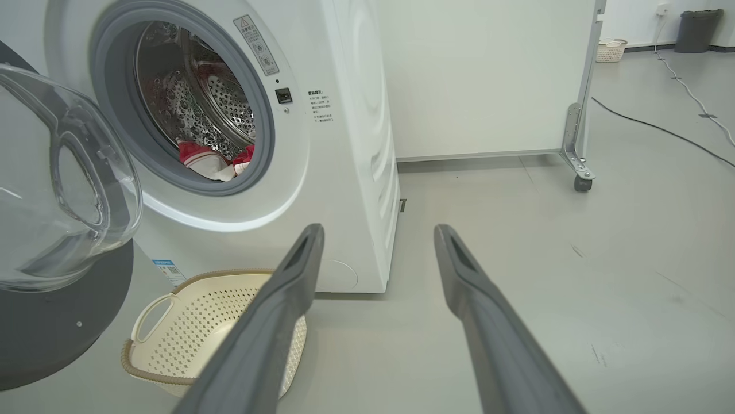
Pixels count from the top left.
**Question:** The small basket at (610, 50) or the clothes at (212, 160): which one is farther away from the camera?
**Answer:** the small basket

**Question:** How far is the clothes at (212, 160) away from the point at (552, 288)?
**Answer:** 31.9 inches

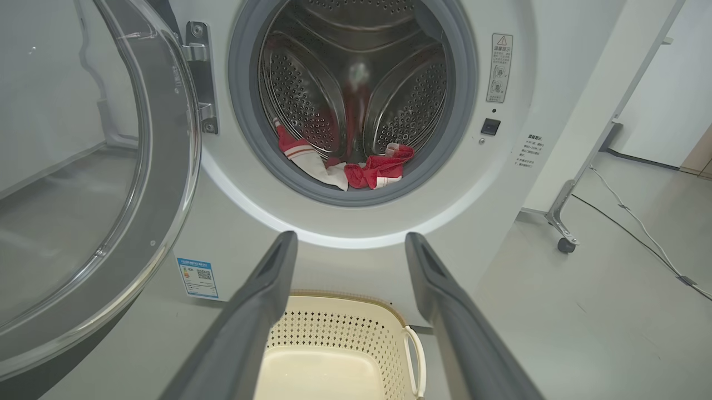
**Question:** The point at (433, 365) or the point at (191, 229): which one is farther away from the camera?
**Answer:** the point at (433, 365)

**Question:** How far is the blue label at (197, 278) away from the point at (433, 365)?
**Answer:** 20.3 inches

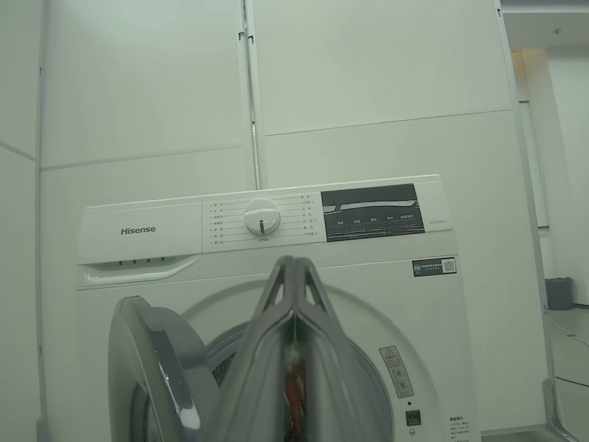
**Question:** The point at (387, 219) or the point at (92, 167): which one is farther away from the camera?
**Answer:** the point at (92, 167)

**Question:** How far is the point at (105, 181) away from the point at (92, 167)?
**Answer:** 3.3 inches

